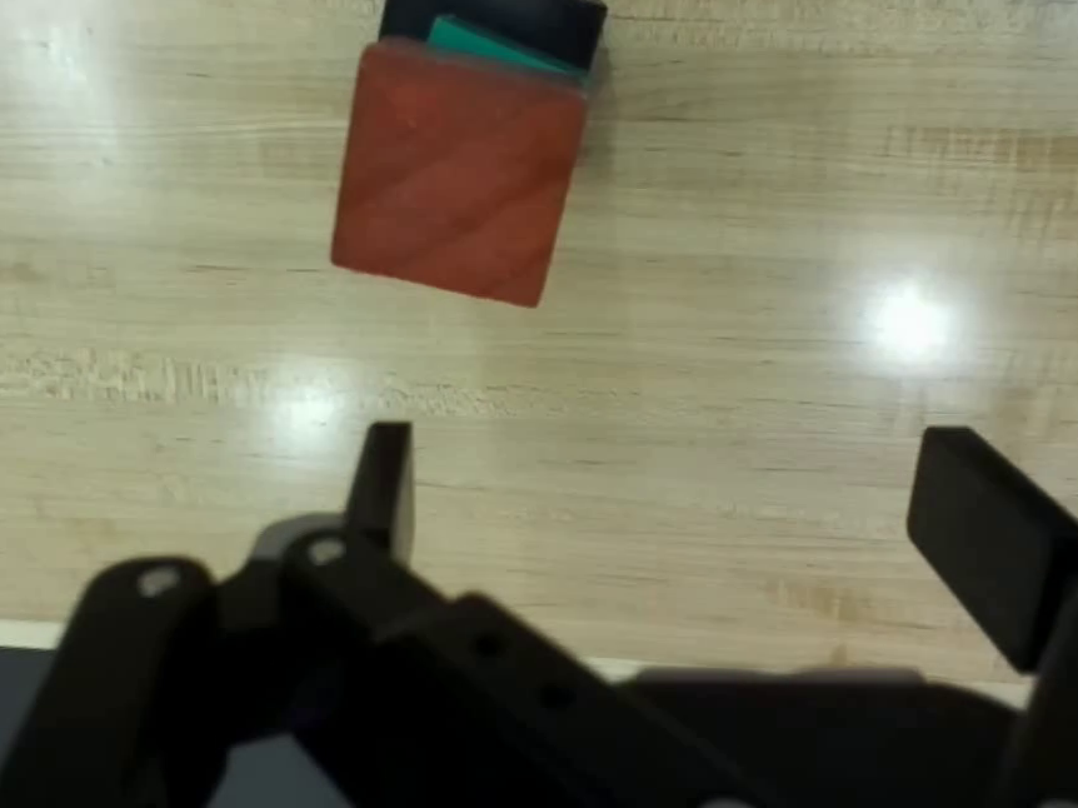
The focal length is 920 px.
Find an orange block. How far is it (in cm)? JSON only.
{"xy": [465, 124], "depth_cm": 19.6}
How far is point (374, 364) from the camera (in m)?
0.403
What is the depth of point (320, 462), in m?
0.424
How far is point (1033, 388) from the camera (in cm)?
38.2
